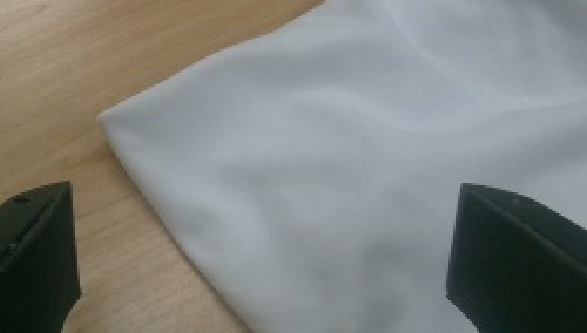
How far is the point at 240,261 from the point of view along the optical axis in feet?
0.38

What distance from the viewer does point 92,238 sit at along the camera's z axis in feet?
0.39

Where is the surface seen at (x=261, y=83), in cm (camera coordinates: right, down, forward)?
(-0.9, -2.2, 13.9)

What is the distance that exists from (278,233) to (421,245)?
31mm

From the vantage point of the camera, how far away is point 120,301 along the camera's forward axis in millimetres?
114

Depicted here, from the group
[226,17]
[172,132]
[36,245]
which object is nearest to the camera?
[36,245]

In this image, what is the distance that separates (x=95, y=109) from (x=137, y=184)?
2.8 cm

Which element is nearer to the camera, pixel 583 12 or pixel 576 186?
pixel 576 186

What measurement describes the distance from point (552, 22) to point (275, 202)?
0.11m

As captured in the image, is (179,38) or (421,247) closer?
(421,247)

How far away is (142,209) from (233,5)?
84 mm

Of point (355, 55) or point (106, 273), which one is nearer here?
point (106, 273)

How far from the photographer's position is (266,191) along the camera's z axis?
0.12m

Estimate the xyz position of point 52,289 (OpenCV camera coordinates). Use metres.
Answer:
(-0.041, 0.021, 0.081)

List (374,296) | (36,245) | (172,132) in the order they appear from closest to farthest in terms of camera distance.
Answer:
1. (36,245)
2. (374,296)
3. (172,132)

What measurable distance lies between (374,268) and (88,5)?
4.87 inches

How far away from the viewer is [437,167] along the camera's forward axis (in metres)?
0.13

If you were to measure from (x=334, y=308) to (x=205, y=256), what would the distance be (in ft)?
0.12

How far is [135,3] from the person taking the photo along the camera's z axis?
0.544ft

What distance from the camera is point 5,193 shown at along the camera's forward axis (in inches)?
4.75

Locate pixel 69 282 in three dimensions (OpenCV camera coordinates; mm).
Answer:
(-41, 21, 88)

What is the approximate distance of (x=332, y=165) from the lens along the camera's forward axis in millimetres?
125

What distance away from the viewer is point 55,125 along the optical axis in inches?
5.30
